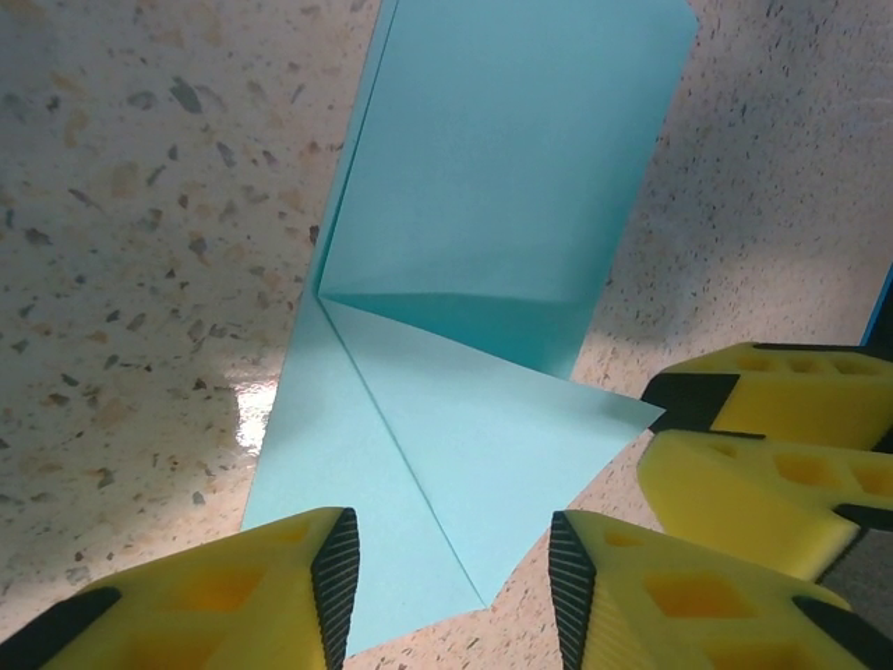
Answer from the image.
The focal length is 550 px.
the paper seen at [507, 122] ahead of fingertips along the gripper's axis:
6.1 centimetres
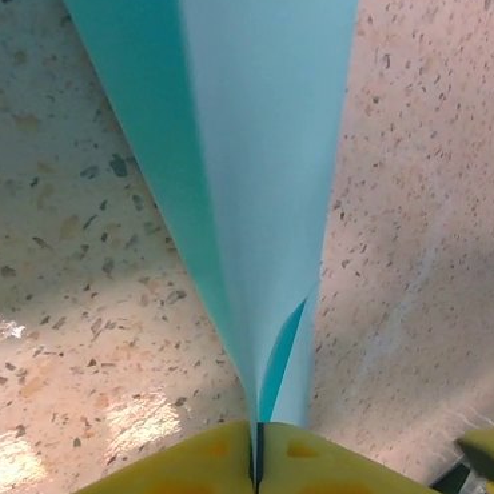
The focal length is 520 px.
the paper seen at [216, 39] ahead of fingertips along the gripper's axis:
4.0 centimetres
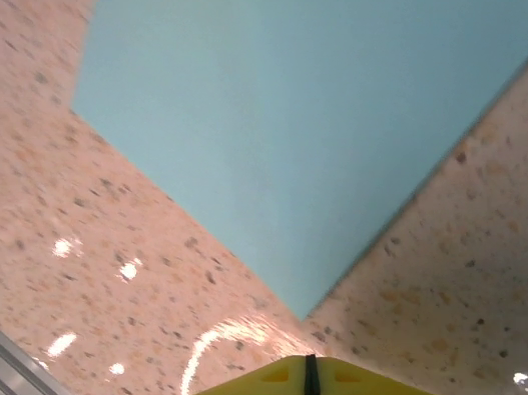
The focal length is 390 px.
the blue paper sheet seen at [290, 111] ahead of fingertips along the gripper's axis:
2.2 centimetres
